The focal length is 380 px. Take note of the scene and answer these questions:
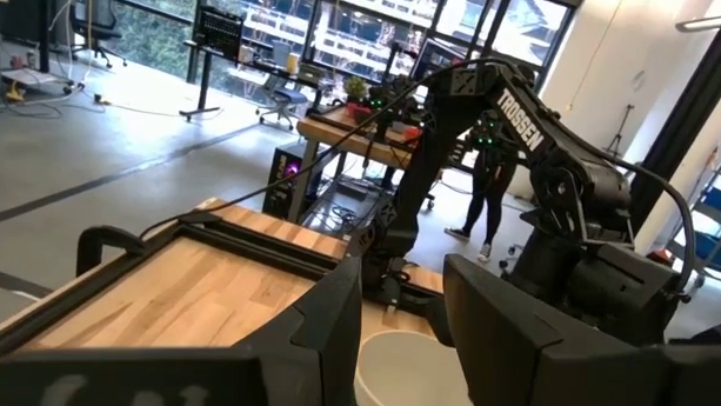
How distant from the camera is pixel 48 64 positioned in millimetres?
3941

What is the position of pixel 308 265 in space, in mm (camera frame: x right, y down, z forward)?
(-99, 119, 731)

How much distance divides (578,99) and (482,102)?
472.0cm

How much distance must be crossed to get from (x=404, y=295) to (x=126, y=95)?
471.7 centimetres

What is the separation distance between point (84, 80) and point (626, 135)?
6316mm

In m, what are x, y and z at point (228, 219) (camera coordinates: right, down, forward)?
(-0.280, 0.035, 0.813)

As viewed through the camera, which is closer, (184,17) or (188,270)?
(188,270)

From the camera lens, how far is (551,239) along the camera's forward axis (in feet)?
1.180

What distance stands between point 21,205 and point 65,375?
2.725 meters

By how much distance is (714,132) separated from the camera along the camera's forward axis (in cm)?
379.5

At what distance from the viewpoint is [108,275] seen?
556 millimetres

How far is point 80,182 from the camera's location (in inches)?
96.59

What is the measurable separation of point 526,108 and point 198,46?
469.2 centimetres

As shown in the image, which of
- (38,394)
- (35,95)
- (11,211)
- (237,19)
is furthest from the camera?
(237,19)

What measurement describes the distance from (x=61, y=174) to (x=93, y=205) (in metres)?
0.462

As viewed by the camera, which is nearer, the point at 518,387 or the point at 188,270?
the point at 518,387

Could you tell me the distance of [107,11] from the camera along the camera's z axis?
462.4cm

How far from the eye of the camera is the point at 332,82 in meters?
4.256

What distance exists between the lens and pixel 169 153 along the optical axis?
128.95 inches

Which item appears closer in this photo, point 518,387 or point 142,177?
point 518,387

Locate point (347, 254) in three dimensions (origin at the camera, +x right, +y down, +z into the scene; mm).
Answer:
(-26, 106, 781)

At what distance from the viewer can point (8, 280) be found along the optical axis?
5.225 ft

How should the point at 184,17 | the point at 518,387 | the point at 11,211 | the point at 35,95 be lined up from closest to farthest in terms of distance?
1. the point at 518,387
2. the point at 11,211
3. the point at 35,95
4. the point at 184,17
